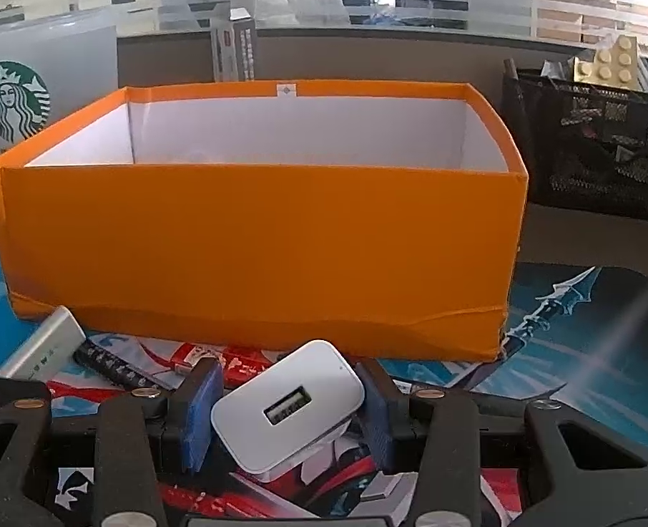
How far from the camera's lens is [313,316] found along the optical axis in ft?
0.86

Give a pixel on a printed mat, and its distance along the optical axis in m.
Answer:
(604,334), 0.282 m

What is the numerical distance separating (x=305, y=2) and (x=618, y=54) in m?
0.33

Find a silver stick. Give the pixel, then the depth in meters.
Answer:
(45, 353), 0.228 meters

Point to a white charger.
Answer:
(288,414)

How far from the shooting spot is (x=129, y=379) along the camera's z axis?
0.25 metres

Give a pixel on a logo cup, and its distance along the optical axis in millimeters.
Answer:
(39, 94), 367 millimeters

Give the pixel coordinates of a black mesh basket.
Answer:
(608,158)

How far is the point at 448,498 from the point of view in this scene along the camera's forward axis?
64 millimetres

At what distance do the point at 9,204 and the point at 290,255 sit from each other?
0.526ft

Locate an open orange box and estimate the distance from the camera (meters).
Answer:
(257, 237), 0.243 meters

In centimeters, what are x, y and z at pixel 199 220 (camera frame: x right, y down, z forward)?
(-5.8, -2.0, 24.3)

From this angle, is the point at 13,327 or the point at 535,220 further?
the point at 535,220

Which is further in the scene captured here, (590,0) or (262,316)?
(590,0)

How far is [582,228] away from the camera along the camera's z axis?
0.41 m

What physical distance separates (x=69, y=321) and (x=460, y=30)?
17.80 inches

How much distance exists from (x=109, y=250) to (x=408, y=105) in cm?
25.0

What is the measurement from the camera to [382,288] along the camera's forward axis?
0.25 m

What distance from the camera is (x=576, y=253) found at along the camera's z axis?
369 mm

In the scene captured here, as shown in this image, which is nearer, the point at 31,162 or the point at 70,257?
the point at 70,257

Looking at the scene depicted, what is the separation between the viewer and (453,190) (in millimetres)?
222

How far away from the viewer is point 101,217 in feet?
0.82

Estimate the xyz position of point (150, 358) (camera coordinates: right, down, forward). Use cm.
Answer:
(-9.3, 5.2, 27.4)
